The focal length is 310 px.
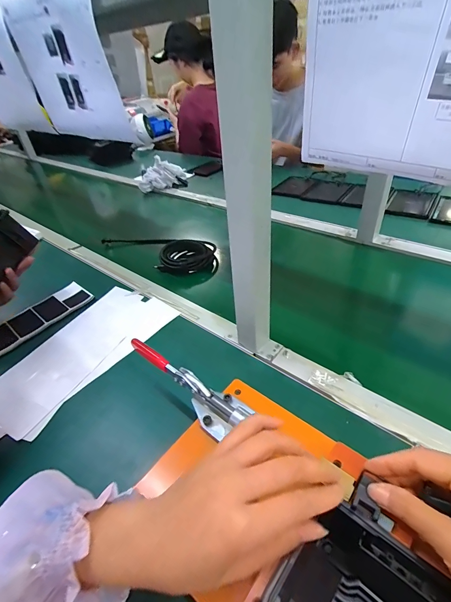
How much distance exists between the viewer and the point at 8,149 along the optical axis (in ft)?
6.33

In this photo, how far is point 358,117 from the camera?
0.905ft

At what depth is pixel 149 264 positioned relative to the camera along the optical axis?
2.723ft

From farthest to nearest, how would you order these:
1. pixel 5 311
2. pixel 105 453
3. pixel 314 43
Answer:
pixel 5 311 > pixel 105 453 > pixel 314 43

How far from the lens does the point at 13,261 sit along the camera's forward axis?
57.8 cm

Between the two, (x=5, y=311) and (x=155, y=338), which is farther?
(x=5, y=311)

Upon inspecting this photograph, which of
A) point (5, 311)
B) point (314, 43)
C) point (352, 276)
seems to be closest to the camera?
point (314, 43)

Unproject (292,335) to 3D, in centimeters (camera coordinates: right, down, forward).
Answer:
(18.4, 9.3, 85.2)

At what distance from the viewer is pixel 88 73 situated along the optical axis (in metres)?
0.48

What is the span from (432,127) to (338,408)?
0.34 metres

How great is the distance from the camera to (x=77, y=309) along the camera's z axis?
0.66 metres

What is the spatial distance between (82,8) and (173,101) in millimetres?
1525

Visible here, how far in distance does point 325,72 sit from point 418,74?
0.245 ft

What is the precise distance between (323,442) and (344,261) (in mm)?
595

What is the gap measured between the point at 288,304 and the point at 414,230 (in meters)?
0.38

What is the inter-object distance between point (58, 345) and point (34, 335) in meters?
0.06

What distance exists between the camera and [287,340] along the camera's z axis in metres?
0.86

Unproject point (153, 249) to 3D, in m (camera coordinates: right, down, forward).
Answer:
(-0.190, -0.136, 0.822)

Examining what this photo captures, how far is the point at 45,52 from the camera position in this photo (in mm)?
519

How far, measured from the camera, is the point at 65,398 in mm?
497

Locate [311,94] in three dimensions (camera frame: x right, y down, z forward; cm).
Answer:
(7.9, -19.1, 28.8)

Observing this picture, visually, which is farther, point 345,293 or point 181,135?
point 181,135
